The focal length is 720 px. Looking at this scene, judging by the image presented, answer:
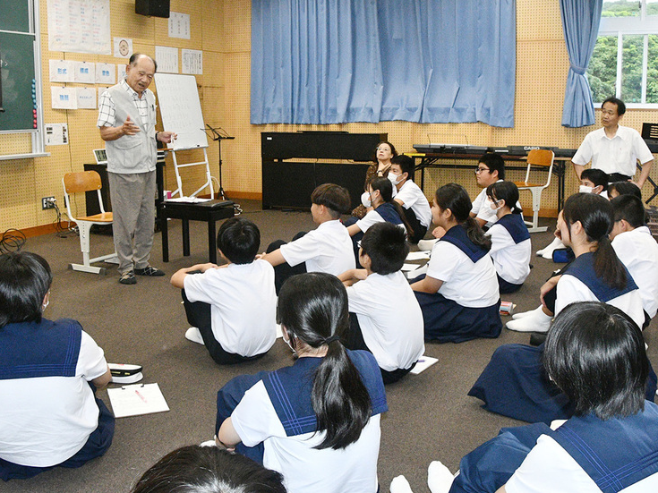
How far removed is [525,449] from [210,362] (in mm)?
2056

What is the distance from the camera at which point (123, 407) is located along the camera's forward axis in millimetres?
3003

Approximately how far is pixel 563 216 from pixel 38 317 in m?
2.09

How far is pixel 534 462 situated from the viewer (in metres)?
1.40

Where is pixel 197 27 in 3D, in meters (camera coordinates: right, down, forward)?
(-1.59, -2.65, 8.74)

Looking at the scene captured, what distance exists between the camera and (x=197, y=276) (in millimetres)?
3285

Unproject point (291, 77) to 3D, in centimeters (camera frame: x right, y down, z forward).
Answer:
(-46, -207, 881)

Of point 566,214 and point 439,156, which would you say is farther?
point 439,156

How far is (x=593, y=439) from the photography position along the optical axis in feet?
4.46

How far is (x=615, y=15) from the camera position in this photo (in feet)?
24.6

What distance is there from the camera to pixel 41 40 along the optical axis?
6.55 m

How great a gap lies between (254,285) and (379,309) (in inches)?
23.8

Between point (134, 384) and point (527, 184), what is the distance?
525 cm

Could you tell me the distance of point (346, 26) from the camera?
836 cm

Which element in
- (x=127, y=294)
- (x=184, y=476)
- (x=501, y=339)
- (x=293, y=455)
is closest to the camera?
(x=184, y=476)

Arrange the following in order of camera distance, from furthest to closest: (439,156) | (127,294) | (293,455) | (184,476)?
(439,156)
(127,294)
(293,455)
(184,476)

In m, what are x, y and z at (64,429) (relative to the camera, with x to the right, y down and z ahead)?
(-0.86, 0.60, 2.37)

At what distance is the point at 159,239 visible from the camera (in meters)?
6.67

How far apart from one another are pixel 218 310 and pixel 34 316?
3.75 feet

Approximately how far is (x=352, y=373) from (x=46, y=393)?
1097mm

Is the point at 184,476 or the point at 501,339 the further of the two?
the point at 501,339

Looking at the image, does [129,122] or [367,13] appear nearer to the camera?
[129,122]

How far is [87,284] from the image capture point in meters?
5.03
